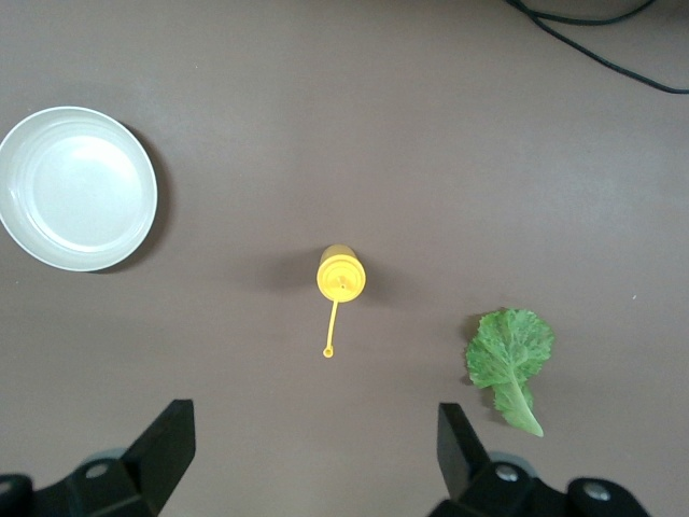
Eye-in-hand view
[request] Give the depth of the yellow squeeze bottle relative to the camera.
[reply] 15.7 in
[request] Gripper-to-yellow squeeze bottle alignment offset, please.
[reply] 0.3 in to the right, then 0.6 in up
